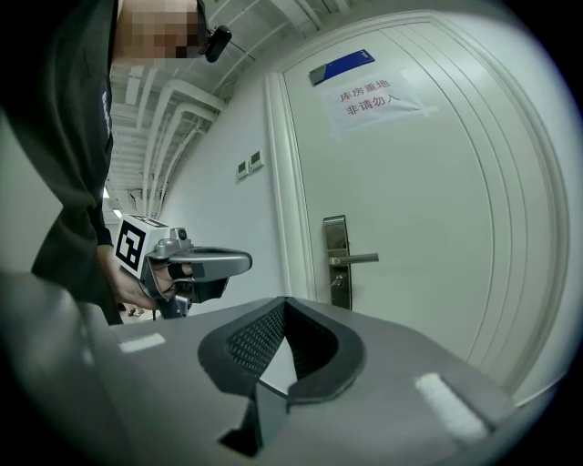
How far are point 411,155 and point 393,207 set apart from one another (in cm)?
16.7

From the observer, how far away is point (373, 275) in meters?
0.367

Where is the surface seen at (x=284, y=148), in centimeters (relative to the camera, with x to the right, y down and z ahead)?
(-2.7, -33.5, 51.7)

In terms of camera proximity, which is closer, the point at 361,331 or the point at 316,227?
the point at 361,331

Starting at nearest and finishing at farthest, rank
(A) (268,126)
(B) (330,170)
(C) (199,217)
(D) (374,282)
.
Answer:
(D) (374,282), (B) (330,170), (A) (268,126), (C) (199,217)

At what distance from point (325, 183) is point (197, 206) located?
1174 millimetres

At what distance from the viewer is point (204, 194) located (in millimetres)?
1007

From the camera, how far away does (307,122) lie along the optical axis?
47.1 centimetres

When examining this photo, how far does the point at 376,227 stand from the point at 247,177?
62.6 cm

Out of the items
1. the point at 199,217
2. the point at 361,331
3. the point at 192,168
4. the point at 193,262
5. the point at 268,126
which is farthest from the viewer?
the point at 192,168

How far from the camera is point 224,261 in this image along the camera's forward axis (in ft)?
0.519

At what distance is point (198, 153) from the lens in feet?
3.813

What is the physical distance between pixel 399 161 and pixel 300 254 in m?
0.437

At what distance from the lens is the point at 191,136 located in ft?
3.410

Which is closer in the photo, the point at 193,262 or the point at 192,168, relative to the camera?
the point at 193,262

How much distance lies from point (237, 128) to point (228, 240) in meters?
0.727

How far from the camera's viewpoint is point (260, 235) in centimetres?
61.9

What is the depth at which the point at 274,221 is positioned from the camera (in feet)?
1.865

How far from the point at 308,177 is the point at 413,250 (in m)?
0.410

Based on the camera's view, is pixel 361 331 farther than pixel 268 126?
No

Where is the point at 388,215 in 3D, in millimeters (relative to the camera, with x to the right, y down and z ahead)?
(274, -42, 341)

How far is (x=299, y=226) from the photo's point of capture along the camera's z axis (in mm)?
495

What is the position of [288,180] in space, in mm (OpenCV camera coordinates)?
(-11, -191, 511)
